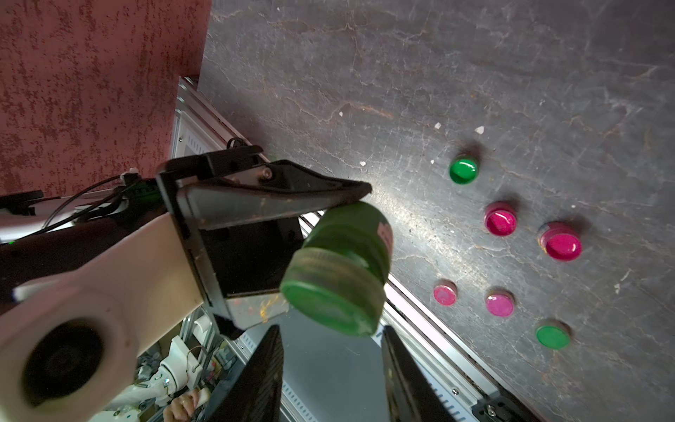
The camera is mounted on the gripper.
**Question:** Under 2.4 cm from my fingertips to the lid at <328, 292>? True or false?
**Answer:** False.

